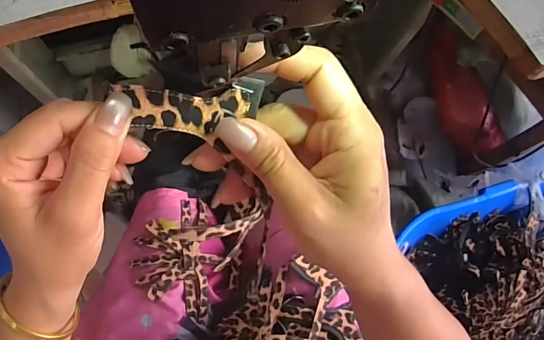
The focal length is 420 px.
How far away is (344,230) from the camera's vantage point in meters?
0.195

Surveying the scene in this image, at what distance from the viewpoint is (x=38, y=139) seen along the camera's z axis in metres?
0.165

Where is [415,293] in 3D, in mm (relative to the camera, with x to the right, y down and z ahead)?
(89, 75, 238)

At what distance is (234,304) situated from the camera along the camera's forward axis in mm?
492

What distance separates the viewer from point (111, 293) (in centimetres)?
48.1

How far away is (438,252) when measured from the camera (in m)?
0.689

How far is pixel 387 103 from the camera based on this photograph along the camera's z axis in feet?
3.408

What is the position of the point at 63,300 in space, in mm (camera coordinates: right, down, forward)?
(-104, 72, 194)

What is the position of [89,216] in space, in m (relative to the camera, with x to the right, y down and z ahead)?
(-0.078, 0.022, 0.169)

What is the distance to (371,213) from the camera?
0.643 ft

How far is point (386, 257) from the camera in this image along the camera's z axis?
213 mm

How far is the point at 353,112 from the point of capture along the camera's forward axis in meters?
0.190
